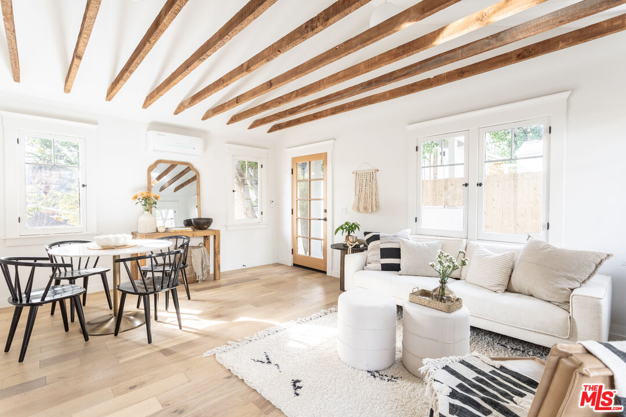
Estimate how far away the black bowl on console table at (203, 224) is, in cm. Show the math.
Edge pixels: (191, 221), (212, 221)
Real size ≈ 31.8 cm
Apparent size = 212 - 191 = 21 px
Focal length ≈ 310 px
Depth = focal length · real size / apparent size = 310 · 31.8 / 21 = 469.4 cm
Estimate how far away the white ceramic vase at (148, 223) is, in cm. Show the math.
Edge pixels: (147, 211), (147, 233)
Real size ≈ 29.8 cm
Apparent size = 233 - 211 = 22 px
Depth = focal length · real size / apparent size = 310 · 29.8 / 22 = 419.9 cm
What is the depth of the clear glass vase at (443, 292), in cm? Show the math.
Edge pixels: (438, 283), (453, 302)
Real size ≈ 16.6 cm
Apparent size = √((453 - 438)² + (302 - 283)²) = 24 px
Depth = focal length · real size / apparent size = 310 · 16.6 / 24 = 214.4 cm
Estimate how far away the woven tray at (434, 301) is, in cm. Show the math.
Edge pixels: (411, 291), (462, 305)
Real size ≈ 36.0 cm
Apparent size = √((462 - 411)² + (305 - 291)²) = 53 px
Depth = focal length · real size / apparent size = 310 · 36.0 / 53 = 210.6 cm
